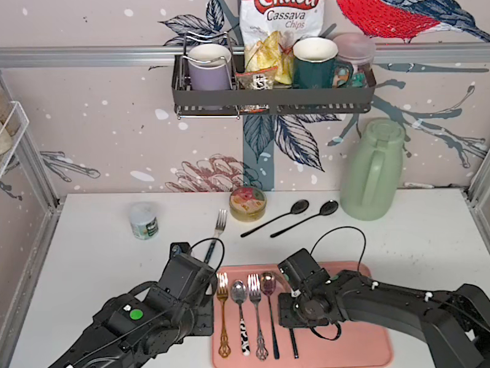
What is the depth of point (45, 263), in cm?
111.0
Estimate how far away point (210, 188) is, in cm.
126.7
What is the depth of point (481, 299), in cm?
54.9
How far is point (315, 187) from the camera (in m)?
1.268
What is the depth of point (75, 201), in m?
1.245
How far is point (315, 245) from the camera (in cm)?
91.9
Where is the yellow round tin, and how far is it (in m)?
(247, 204), 1.170 m
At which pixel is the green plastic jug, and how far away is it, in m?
(370, 181), 1.022 m
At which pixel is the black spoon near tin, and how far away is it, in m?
(301, 205), 1.203 m
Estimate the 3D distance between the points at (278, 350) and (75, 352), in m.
0.529
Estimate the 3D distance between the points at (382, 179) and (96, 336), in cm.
76.2
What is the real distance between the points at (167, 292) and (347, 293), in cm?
27.7
